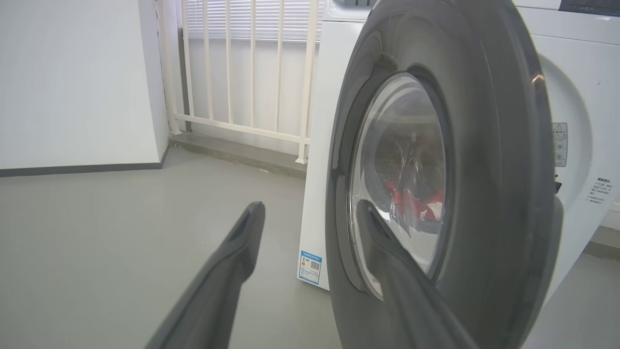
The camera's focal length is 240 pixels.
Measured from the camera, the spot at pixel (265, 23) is 1.29 meters away.
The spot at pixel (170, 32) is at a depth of 1.54 meters.
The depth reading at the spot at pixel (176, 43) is 1.57 meters.
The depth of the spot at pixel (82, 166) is 1.45 meters.
